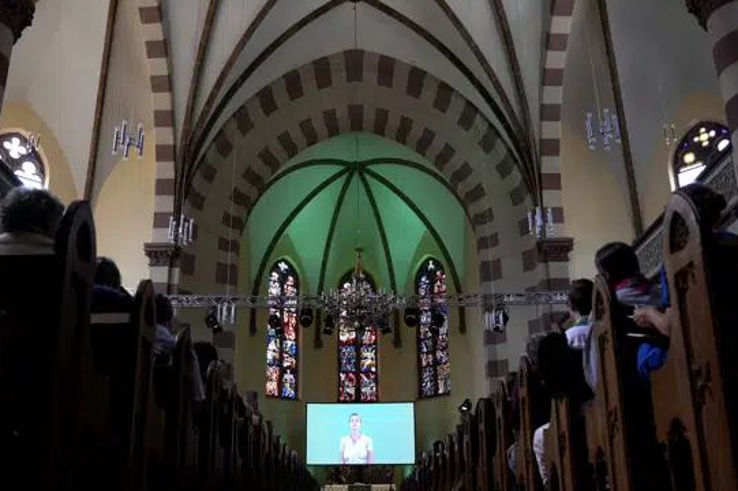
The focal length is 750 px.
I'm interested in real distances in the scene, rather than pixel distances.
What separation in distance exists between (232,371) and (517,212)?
22.0ft

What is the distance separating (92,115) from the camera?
14.9 metres

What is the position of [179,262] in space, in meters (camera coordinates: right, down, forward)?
(-3.58, 0.32, 14.06)

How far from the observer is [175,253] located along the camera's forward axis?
1401 cm

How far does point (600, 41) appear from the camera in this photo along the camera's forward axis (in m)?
14.4

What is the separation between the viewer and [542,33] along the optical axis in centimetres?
1368

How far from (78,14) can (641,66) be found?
10541mm

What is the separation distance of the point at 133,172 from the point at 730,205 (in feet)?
37.9

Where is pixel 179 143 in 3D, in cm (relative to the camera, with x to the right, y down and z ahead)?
(-364, -195, 1438)

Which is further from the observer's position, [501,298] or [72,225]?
[501,298]

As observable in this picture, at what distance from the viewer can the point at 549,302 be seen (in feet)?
45.2

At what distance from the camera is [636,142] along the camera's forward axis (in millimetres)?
14724

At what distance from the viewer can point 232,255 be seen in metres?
15.7

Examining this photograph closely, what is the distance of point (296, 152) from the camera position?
16.9 meters

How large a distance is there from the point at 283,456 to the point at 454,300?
6.44 m

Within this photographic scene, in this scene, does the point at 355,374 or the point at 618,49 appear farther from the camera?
the point at 355,374

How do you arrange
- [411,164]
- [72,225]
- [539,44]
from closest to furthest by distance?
[72,225] < [539,44] < [411,164]

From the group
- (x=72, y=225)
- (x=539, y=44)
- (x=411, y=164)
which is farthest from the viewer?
(x=411, y=164)

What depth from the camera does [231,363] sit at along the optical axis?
1543cm

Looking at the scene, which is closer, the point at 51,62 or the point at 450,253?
the point at 51,62

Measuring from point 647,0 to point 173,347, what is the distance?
491 inches

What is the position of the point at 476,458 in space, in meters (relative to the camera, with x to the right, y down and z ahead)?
(0.99, 1.96, 6.91)

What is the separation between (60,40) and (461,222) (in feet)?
38.8
